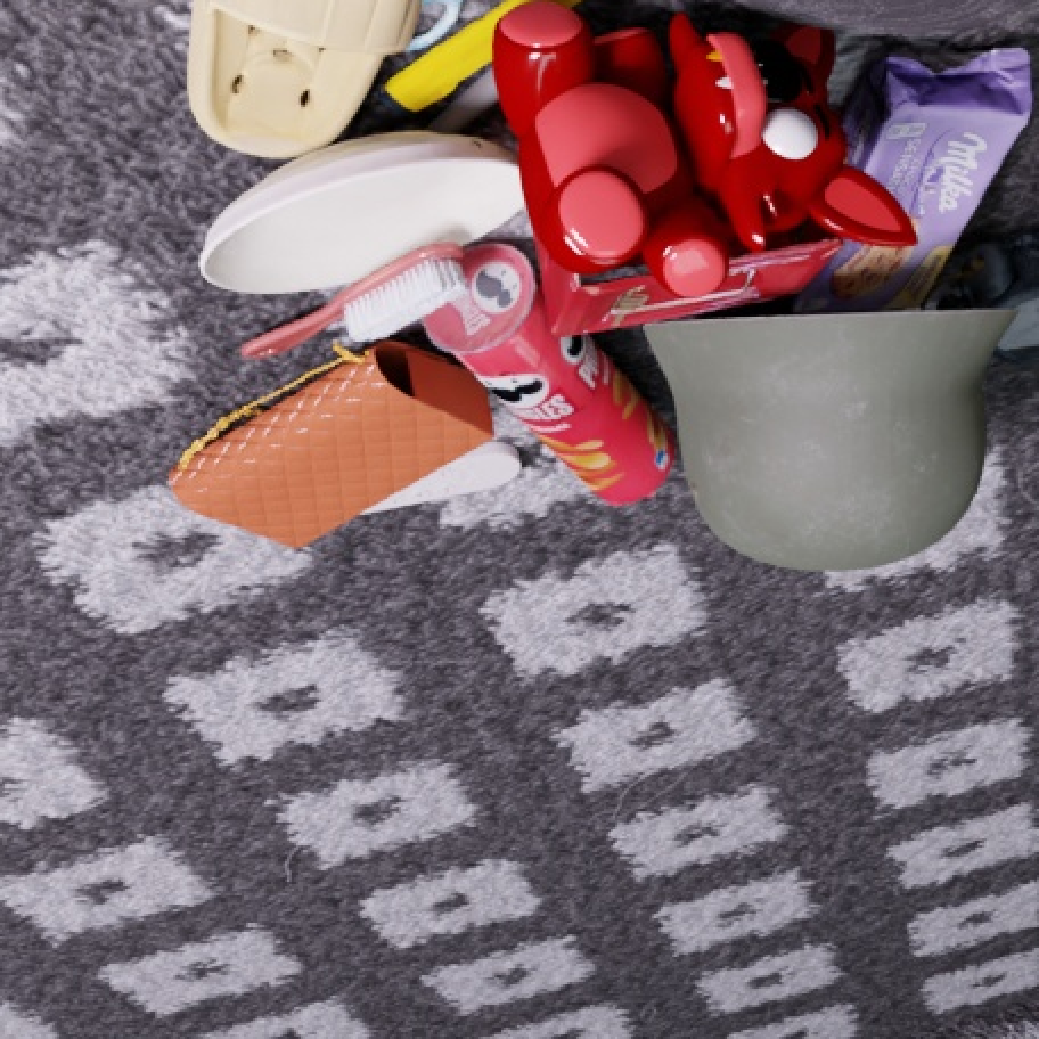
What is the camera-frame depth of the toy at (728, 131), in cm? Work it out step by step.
Edges: (526, 212), (907, 212)
Actual size across the view ≈ 19.3 cm
Size in pixels = 907 − 526 = 381 px
Focal length ≈ 2090 px
Distance from the camera = focal length × actual size / size in pixels = 2090 × 19.3 / 381 = 105.9 cm
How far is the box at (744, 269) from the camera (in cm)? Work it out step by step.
Edges: (536, 239), (836, 241)
Actual size across the view ≈ 16.9 cm
Size in pixels = √((836 − 536)² + (241 − 239)²) = 300 px
Distance from the camera = focal length × actual size / size in pixels = 2090 × 16.9 / 300 = 117.7 cm
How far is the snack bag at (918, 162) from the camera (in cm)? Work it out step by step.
Edges: (980, 51), (915, 308)
Actual size across the view ≈ 15.5 cm
Size in pixels = √((980 − 915)² + (308 − 51)²) = 265 px
Distance from the camera = focal length × actual size / size in pixels = 2090 × 15.5 / 265 = 122.2 cm
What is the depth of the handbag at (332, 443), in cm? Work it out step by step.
Edges: (198, 513), (465, 370)
Actual size across the view ≈ 18.7 cm
Size in pixels = √((465 − 198)² + (513 − 370)²) = 303 px
Distance from the camera = focal length × actual size / size in pixels = 2090 × 18.7 / 303 = 129.0 cm
